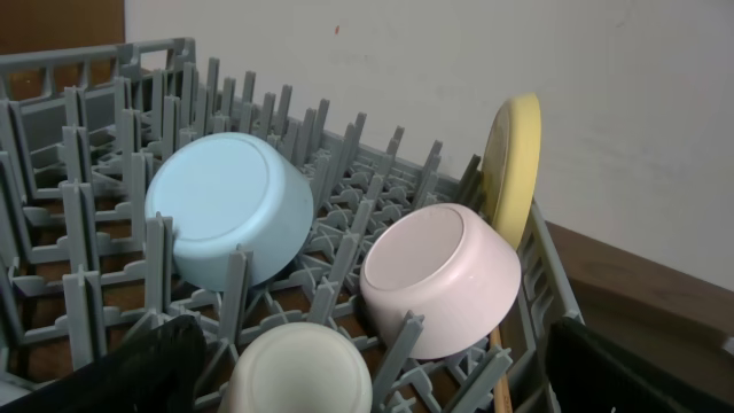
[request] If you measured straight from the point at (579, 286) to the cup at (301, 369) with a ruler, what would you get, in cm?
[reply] Around 42.2 centimetres, point to point.
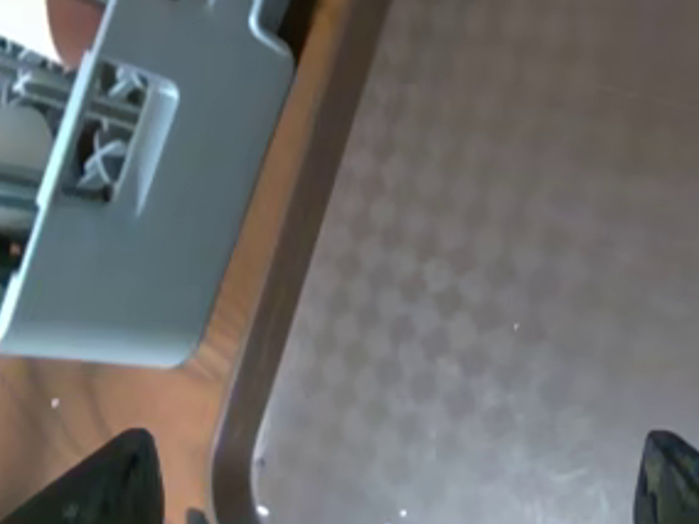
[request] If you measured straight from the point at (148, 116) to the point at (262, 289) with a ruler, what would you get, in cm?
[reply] Around 9.2 centimetres, point to point.
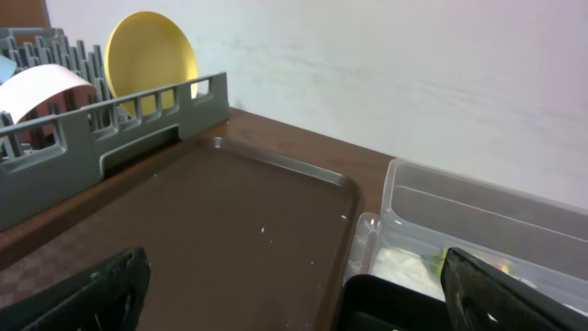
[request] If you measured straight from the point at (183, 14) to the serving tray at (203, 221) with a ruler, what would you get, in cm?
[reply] Around 53.9 centimetres, point to point.
